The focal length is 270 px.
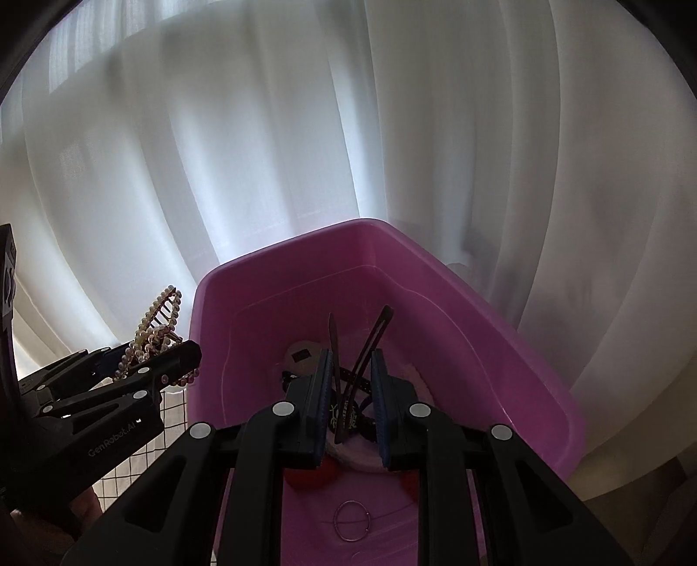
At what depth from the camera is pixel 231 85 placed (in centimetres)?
24.1

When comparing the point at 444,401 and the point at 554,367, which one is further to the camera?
the point at 444,401

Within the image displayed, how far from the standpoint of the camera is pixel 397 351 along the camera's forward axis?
0.404 meters

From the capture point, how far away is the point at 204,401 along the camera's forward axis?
183 mm

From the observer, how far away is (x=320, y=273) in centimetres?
37.3

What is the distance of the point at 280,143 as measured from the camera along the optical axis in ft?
0.972

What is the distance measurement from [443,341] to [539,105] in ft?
0.899

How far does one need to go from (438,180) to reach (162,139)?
356mm

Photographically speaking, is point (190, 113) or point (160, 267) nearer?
point (190, 113)

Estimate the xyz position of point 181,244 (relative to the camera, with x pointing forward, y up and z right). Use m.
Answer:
(0.305, 0.068, -0.226)

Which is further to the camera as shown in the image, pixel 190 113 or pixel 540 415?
pixel 190 113

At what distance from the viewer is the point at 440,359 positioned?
0.958ft

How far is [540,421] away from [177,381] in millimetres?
251

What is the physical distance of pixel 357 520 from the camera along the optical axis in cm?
23.0

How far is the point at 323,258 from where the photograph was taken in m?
0.364

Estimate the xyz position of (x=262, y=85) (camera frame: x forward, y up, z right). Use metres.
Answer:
(0.252, 0.269, -0.113)

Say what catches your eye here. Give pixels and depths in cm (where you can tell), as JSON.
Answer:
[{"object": "round disc", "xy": [303, 355], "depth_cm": 38.0}, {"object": "thin ring", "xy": [352, 520]}, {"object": "thin brown hair clip", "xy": [359, 373]}, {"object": "pink tub", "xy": [270, 270], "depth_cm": 34.3}]

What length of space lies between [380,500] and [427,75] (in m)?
0.511
